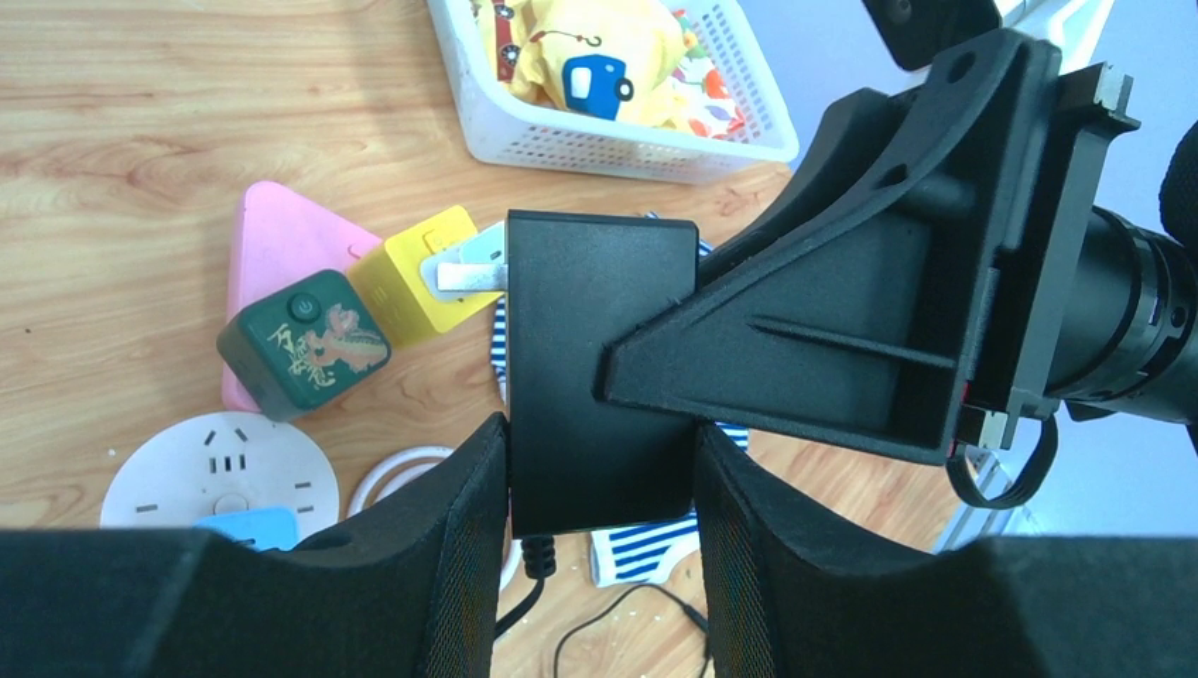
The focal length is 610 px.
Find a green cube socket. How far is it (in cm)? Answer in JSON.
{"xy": [304, 343], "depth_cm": 28.9}
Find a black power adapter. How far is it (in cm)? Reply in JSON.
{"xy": [599, 370], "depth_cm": 13.4}
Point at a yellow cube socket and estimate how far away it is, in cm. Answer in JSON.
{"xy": [417, 260], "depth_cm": 33.5}
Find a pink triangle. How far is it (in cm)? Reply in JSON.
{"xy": [276, 235], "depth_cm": 34.7}
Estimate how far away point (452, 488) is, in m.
0.10
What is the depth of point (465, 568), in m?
0.09
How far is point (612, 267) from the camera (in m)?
0.13
